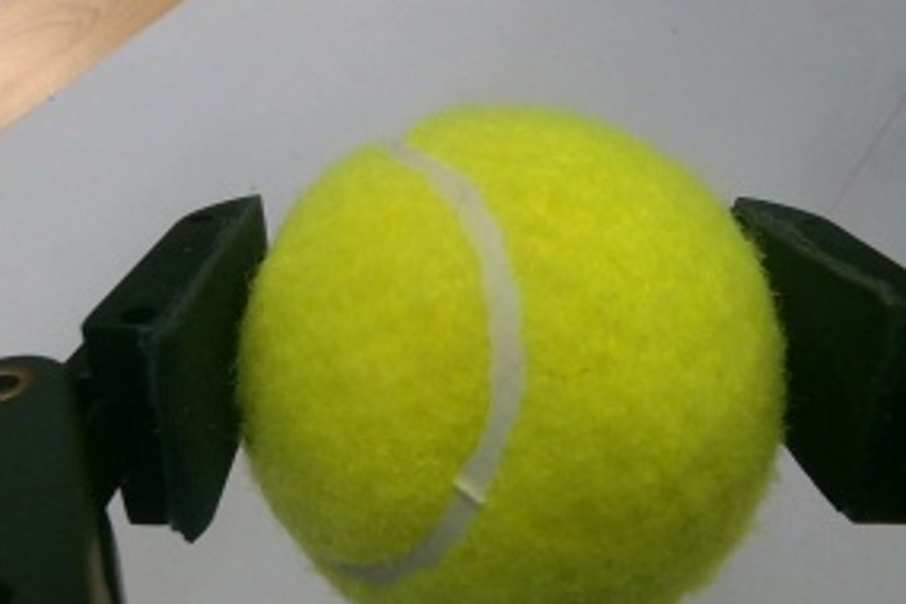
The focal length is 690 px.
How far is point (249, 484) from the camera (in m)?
0.231
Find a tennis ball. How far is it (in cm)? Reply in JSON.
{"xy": [510, 392], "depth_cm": 7.3}
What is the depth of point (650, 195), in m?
0.083
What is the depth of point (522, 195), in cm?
7.9
